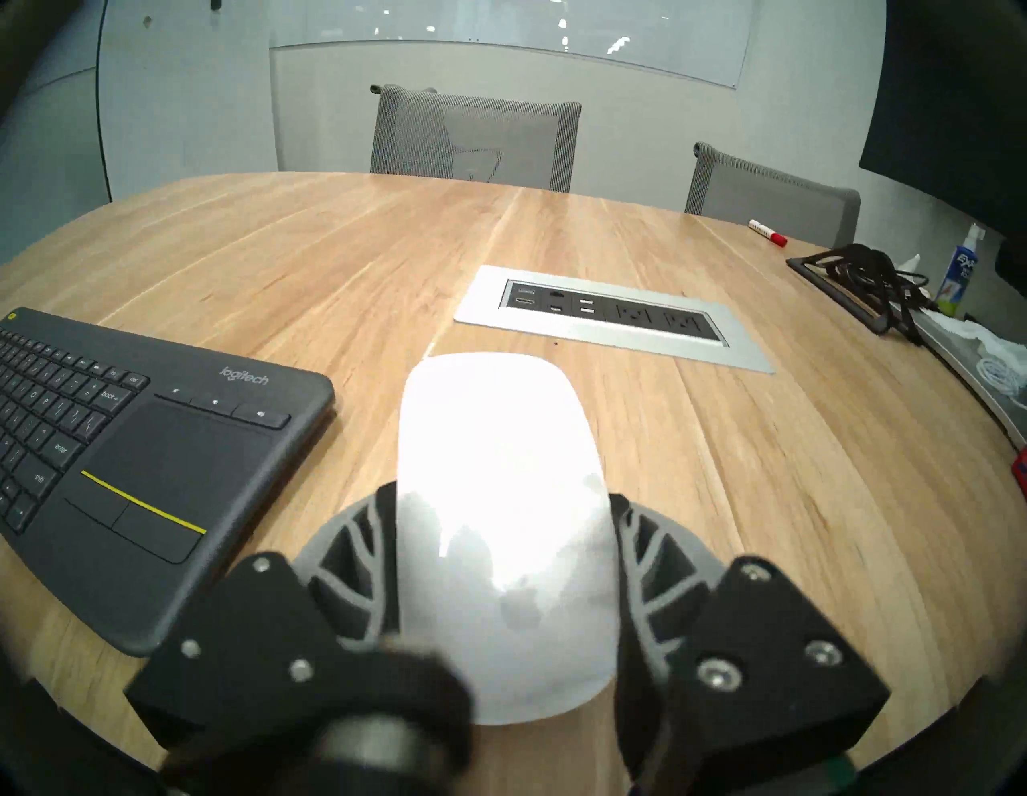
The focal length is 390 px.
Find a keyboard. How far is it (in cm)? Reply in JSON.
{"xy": [144, 449], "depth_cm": 14.0}
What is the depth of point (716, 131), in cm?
202.4
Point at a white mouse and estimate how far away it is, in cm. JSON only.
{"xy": [504, 526], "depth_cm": 10.3}
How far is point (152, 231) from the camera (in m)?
0.41
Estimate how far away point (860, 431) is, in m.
0.23
